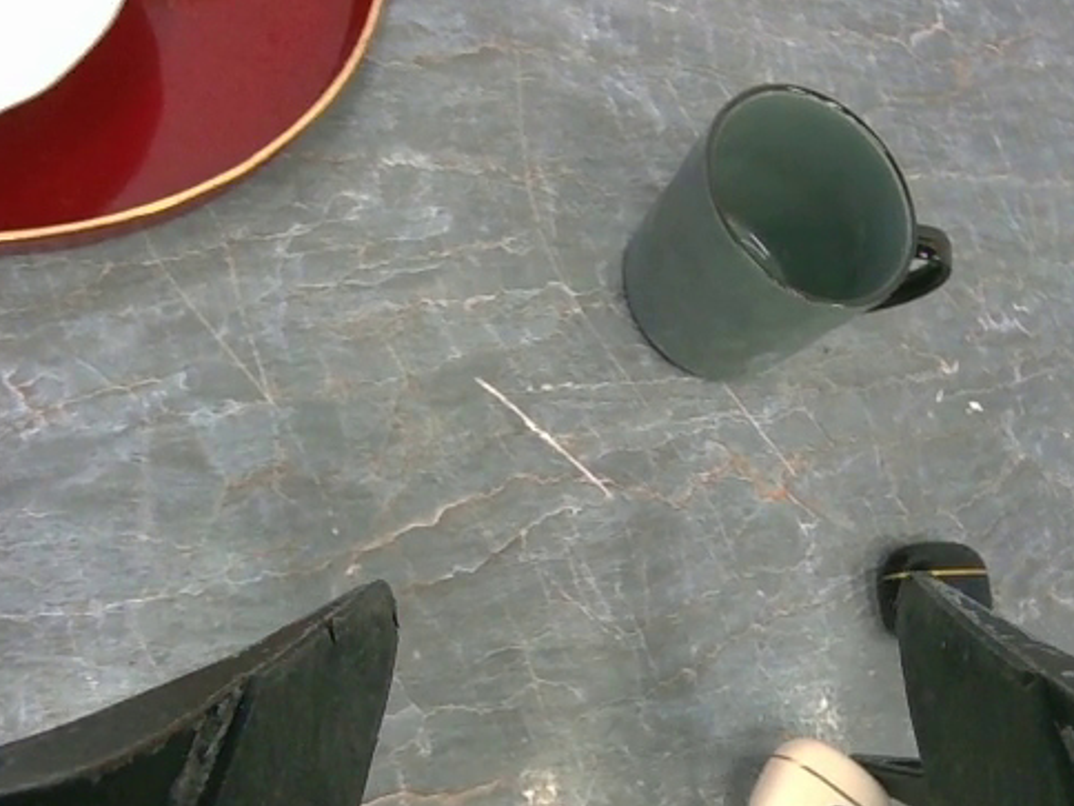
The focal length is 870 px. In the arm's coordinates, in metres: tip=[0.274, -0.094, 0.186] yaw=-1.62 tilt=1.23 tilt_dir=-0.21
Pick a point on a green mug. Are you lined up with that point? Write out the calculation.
Green mug: at (784, 234)
Going straight down, the gripper lands at: (448, 691)
Gap right in the picture ≈ 0.125 m
Gap up in the picture ≈ 0.197 m
Picture right, in the arm's axes = (cos(yaw), sin(yaw)) = (cos(-1.62), sin(-1.62)) = (-0.049, -0.999)
Picture up, in the arm's axes = (-sin(yaw), cos(yaw)) = (0.999, -0.049)
Move = gap right × picture right + gap up × picture up = 0.125 × (-0.049, -0.999) + 0.197 × (0.999, -0.049) = (0.191, -0.135) m
New position = tip + move = (0.274, -0.094) + (0.191, -0.135) = (0.465, -0.229) m
Length of the move = √(0.191² + (-0.135)²) = 0.234 m
Lined up (within 0.02 m)? 0.234 ≥ 0.02, so no
